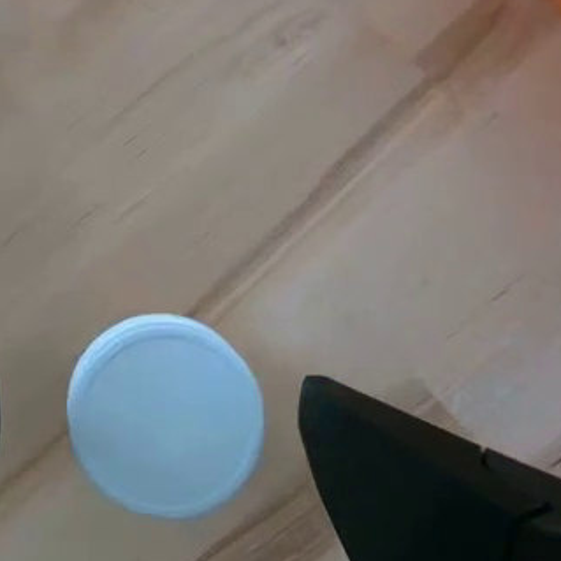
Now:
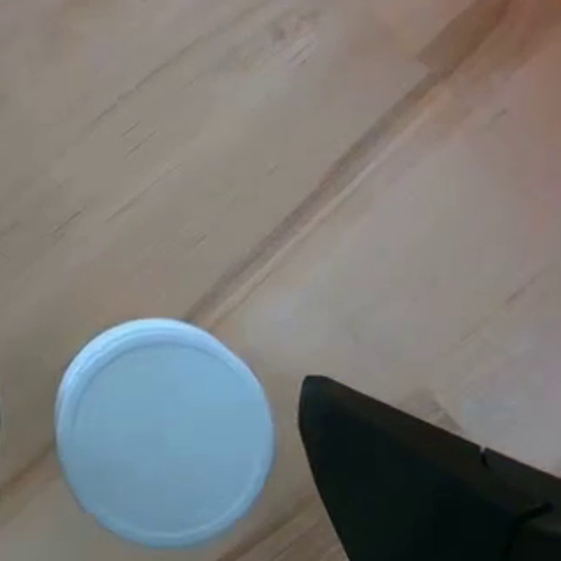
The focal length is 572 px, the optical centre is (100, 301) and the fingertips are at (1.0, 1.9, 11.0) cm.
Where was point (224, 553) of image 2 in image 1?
[226, 533]
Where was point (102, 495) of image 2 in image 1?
[111, 475]
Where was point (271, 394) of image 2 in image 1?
[264, 384]
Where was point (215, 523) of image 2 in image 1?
[209, 498]
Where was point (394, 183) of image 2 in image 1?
[391, 183]
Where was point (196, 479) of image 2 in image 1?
[194, 461]
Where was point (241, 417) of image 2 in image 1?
[235, 406]
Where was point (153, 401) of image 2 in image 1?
[155, 391]
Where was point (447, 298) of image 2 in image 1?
[440, 293]
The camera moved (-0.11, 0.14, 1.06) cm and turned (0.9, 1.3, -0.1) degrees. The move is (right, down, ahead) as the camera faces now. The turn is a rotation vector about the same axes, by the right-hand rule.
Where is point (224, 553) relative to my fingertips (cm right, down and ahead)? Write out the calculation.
In image 1: (226, 533)
Lens distortion: small
Corrected for the turn = (226, 533) rotated by (-0.9, -1.3, 0.1) degrees = (213, 543)
Disparity in x = 213 - 224 = -11 px
Pixels from centre = 213 - 100 = 113 px
Depth = (focal length * move right - pixels from centre * move ahead) / disparity = (572 * (-0.11) - 113 * 1.06) / (-11) = (-62.92 - 119.78) / (-11) = -182.7 / (-11) = 16.6 cm
Right of the camera = (x - centre x) * depth / focal length = (224 - 100) * 16.6 / 572 = 3.6 cm
Down from the camera = (y - centre y) * depth / focal length = (553 - 301) * 16.6 / 572 = 7.3 cm
Offset = (right, down, depth) - fingertips = (3.6, 7.3, 16.6) - (1.0, 1.9, 11.0) = (2.6, 5.4, 5.6) cm
Would the fingertips close on that exact spot? no
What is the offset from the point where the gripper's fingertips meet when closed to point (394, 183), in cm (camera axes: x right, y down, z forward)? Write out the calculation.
In image 1: (391, 183)
Lens distortion: small
Corrected for the turn = (391, 183) rotated by (-0.9, -1.3, 0.1) degrees = (374, 194)
Disparity in x = 374 - 394 = -20 px
Pixels from centre = 374 - 100 = 274 px
Depth = (focal length * move right - pixels from centre * move ahead) / disparity = (572 * (-0.11) - 274 * 1.06) / (-20) = (-62.92 - 290.44) / (-20) = -353.36 / (-20) = 17.7 cm
Right of the camera = (x - centre x) * depth / focal length = (394 - 100) * 17.7 / 572 = 9.1 cm
Down from the camera = (y - centre y) * depth / focal length = (183 - 301) * 17.7 / 572 = -3.7 cm
Offset = (right, down, depth) - fingertips = (9.1, -3.7, 17.7) - (1.0, 1.9, 11.0) = (8.1, -5.6, 6.7) cm
Would the fingertips close on that exact spot? no
